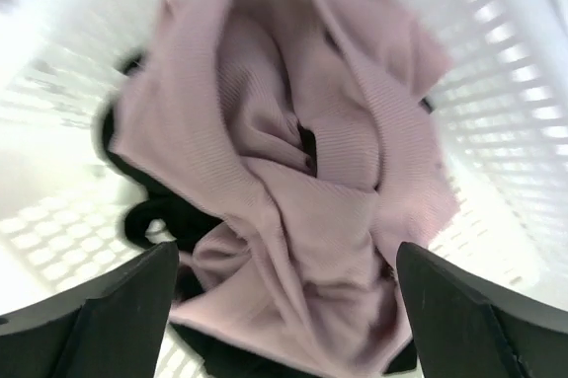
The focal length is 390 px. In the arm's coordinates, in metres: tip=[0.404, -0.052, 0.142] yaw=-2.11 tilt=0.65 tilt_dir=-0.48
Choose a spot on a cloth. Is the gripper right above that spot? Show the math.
Cloth: pixel (244, 66)
Where the gripper would land: (290, 231)
Gap right in the picture ~ -0.019 m
Gap up in the picture ~ 0.073 m
Picture right, in the arm's axes = (cos(yaw), sin(yaw)) = (cos(-2.11), sin(-2.11)) = (-0.513, -0.858)
Picture up, in the arm's axes = (-sin(yaw), cos(yaw)) = (0.858, -0.513)
Move = gap right * picture right + gap up * picture up = -0.019 * (-0.513, -0.858) + 0.073 * (0.858, -0.513) = (0.072, -0.021) m
Goal = tip + move = (0.404, -0.052) + (0.072, -0.021) = (0.476, -0.073) m
Length of the move = sqrt(0.072**2 + (-0.021)**2) = 0.075 m
Lined up (within 0.02 m)? 0.075 >= 0.02, so no
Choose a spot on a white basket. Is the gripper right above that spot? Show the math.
White basket: pixel (519, 115)
Where the gripper would land: (290, 231)
Gap right in the picture ~ 0.116 m
Gap up in the picture ~ 0.051 m
Picture right, in the arm's axes = (cos(yaw), sin(yaw)) = (cos(-2.11), sin(-2.11)) = (-0.513, -0.858)
Picture up, in the arm's axes = (-sin(yaw), cos(yaw)) = (0.858, -0.513)
Move = gap right * picture right + gap up * picture up = 0.116 * (-0.513, -0.858) + 0.051 * (0.858, -0.513) = (-0.016, -0.126) m
Goal = tip + move = (0.404, -0.052) + (-0.016, -0.126) = (0.388, -0.178) m
Length of the move = sqrt((-0.016)**2 + (-0.126)**2) = 0.127 m
Lined up (within 0.02 m)? 0.127 >= 0.02, so no
